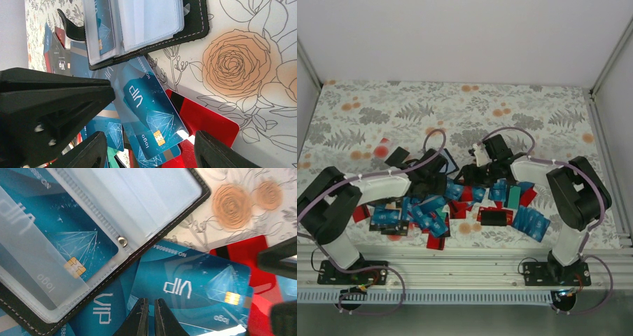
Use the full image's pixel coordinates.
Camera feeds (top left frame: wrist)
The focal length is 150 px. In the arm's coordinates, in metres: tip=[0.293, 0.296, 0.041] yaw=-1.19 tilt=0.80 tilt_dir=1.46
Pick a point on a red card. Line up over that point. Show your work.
Red card: pixel (206, 120)
Spot straight below the gripper: (171, 129)
Gap right in the image ≈ 0.025 m
Gap up in the image ≈ 0.012 m
Image right, in the arm's axes = (cos(yaw), sin(yaw)) = (cos(-1.19), sin(-1.19)) = (0.372, -0.928)
Image up, in the arm's axes = (-sin(yaw), cos(yaw)) = (0.928, 0.372)
Move = gap right × image right + gap up × image up = 0.025 × (0.372, -0.928) + 0.012 × (0.928, 0.372) = (0.020, -0.019) m
Goal = tip + move = (0.293, 0.296) + (0.020, -0.019) = (0.313, 0.277) m
Length of the move = √(0.020² + (-0.019)²) = 0.028 m
Lined up before moving (within 0.02 m)? 0.028 ≥ 0.02, so no
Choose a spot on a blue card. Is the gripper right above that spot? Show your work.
Blue card: pixel (154, 119)
Spot straight below the gripper: (171, 129)
Gap right in the image ≈ -0.017 m
Gap up in the image ≈ 0.004 m
Image right, in the arm's axes = (cos(yaw), sin(yaw)) = (cos(-1.19), sin(-1.19)) = (0.372, -0.928)
Image up, in the arm's axes = (-sin(yaw), cos(yaw)) = (0.928, 0.372)
Move = gap right × image right + gap up × image up = -0.017 × (0.372, -0.928) + 0.004 × (0.928, 0.372) = (-0.003, 0.017) m
Goal = tip + move = (0.293, 0.296) + (-0.003, 0.017) = (0.290, 0.313) m
Length of the move = √((-0.003)² + 0.017²) = 0.017 m
Lined up (within 0.02 m)? 0.017 < 0.02, so yes
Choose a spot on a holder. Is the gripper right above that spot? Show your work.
Holder: pixel (196, 21)
Spot straight below the gripper: (171, 129)
Gap right in the image ≈ 0.017 m
Gap up in the image ≈ 0.074 m
Image right, in the arm's axes = (cos(yaw), sin(yaw)) = (cos(-1.19), sin(-1.19)) = (0.372, -0.928)
Image up, in the arm's axes = (-sin(yaw), cos(yaw)) = (0.928, 0.372)
Move = gap right × image right + gap up × image up = 0.017 × (0.372, -0.928) + 0.074 × (0.928, 0.372) = (0.075, 0.012) m
Goal = tip + move = (0.293, 0.296) + (0.075, 0.012) = (0.368, 0.308) m
Length of the move = √(0.075² + 0.012²) = 0.076 m
Lined up (within 0.02 m)? 0.076 ≥ 0.02, so no
